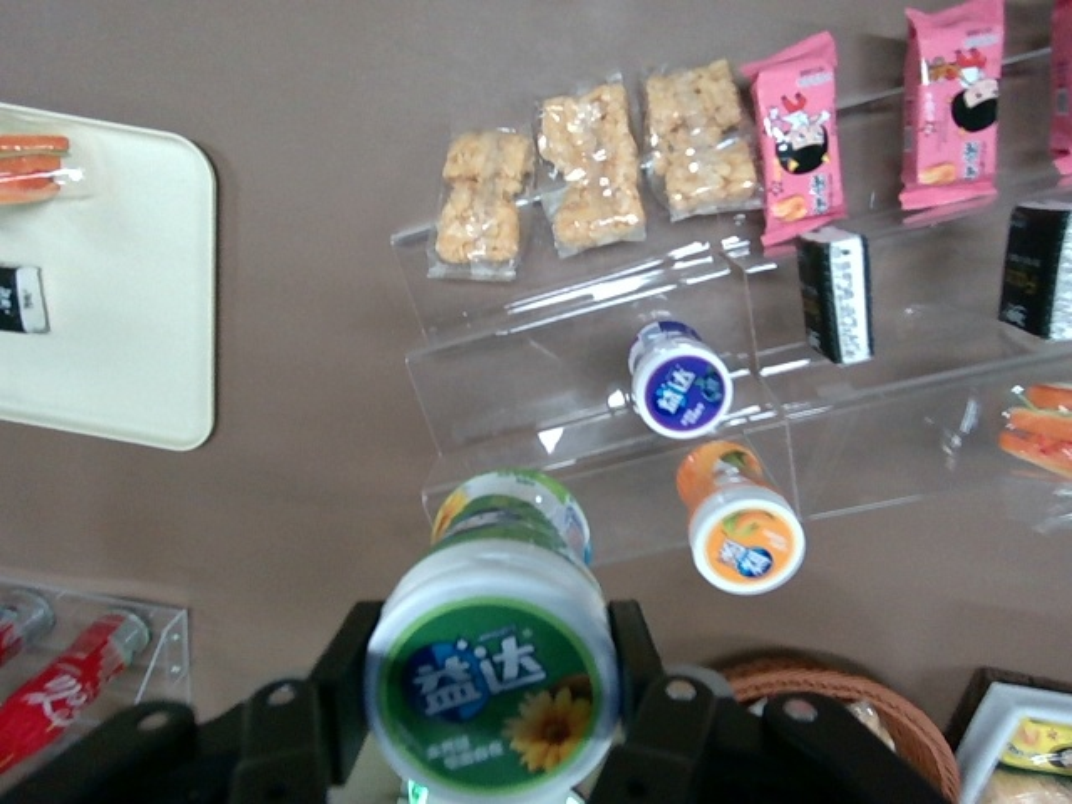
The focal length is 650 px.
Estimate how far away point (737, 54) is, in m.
0.456
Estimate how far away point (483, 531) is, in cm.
14.9
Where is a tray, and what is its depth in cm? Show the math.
Position in the image: (121, 247)
Edges: (108, 123), (108, 438)
Size in the image = 438 - 123 = 315 px
Real size: about 26.8 cm
Depth = focal length * real size / size in the image = 650 * 26.8 / 315 = 55.3 cm
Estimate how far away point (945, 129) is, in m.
0.403
